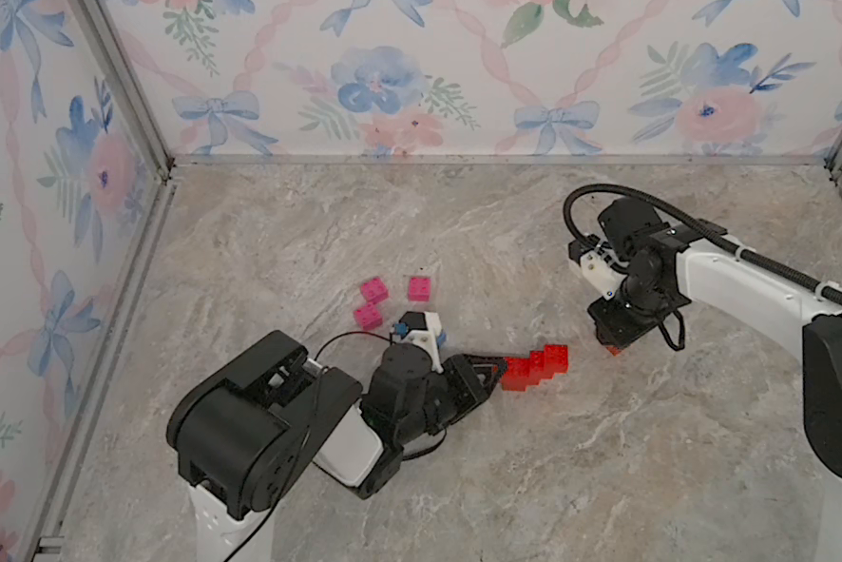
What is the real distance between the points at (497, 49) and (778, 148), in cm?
54.9
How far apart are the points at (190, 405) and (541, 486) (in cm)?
50.0
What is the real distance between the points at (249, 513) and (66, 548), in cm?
46.2
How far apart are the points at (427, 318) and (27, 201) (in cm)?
51.7
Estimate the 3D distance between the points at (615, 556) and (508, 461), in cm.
16.5
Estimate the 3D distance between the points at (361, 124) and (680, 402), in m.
0.67
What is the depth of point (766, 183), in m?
1.21
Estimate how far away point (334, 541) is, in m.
0.84
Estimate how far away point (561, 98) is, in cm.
117.6
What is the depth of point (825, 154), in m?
1.26
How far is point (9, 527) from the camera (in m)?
0.87
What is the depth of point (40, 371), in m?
0.92
